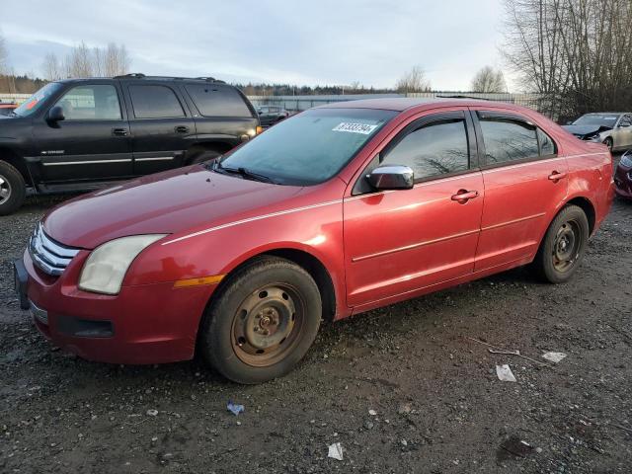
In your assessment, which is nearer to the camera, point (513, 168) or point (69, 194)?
point (513, 168)

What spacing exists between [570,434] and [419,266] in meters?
1.36

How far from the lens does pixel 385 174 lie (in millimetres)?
3119

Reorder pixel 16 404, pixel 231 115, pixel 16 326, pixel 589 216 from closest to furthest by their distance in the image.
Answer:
pixel 16 404 → pixel 16 326 → pixel 589 216 → pixel 231 115

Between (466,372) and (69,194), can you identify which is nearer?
(466,372)

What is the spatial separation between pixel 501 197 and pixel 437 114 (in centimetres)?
80

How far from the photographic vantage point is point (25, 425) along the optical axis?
2.59 meters

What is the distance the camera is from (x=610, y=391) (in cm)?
303

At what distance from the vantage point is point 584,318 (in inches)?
159

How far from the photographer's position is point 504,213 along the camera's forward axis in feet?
12.9

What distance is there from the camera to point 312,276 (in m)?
3.18

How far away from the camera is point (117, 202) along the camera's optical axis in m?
3.14

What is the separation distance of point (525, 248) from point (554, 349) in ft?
3.28

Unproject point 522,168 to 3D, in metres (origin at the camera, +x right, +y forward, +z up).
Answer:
(1.64, 4.07, 0.54)

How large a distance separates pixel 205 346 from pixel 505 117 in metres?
2.97

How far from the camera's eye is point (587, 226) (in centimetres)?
475

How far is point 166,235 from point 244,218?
42 cm

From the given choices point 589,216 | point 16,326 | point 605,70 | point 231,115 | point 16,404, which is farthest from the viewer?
point 605,70

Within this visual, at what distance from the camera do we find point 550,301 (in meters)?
4.36

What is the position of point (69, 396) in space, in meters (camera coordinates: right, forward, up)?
(-1.36, 2.84, -0.88)

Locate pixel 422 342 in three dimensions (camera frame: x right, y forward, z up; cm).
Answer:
(74, 359, -74)

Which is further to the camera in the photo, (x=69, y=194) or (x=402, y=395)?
(x=69, y=194)

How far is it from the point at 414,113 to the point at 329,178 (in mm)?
884
